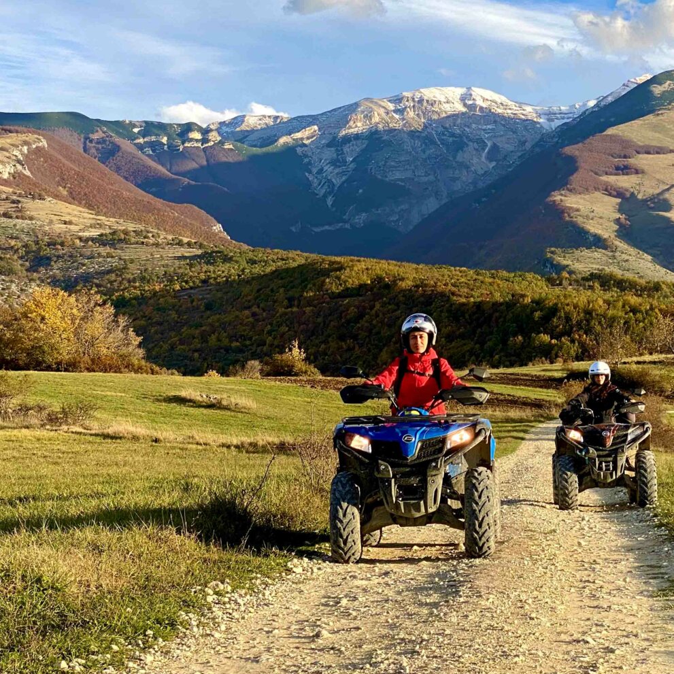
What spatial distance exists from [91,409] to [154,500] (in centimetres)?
2042

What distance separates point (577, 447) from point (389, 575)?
16.2 ft

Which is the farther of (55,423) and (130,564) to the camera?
(55,423)

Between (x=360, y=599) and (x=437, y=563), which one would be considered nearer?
(x=360, y=599)

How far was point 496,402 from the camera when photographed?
118 ft

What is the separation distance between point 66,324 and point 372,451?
41232mm

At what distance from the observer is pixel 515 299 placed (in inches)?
2773

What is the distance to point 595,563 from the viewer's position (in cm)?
755

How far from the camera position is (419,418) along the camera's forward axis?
295 inches

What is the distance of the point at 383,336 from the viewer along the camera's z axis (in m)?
72.4

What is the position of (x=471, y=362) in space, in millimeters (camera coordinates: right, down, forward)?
(10068, 1881, 61188)

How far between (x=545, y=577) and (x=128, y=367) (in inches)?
1710

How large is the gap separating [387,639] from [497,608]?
3.27 ft

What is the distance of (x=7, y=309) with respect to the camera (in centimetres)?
4934

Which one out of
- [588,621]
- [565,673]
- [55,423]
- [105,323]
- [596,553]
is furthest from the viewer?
[105,323]

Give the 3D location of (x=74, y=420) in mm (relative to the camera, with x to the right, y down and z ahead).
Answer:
(-8906, 2838, 27766)

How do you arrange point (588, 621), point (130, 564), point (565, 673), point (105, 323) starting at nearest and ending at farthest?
point (565, 673) → point (588, 621) → point (130, 564) → point (105, 323)

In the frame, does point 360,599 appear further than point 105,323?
No

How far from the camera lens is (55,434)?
2548cm

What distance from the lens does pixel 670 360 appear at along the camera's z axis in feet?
148

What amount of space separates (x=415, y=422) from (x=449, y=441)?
37cm

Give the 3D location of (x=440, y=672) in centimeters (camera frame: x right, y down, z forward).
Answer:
(58, 188, 458)

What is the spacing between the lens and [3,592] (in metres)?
5.79
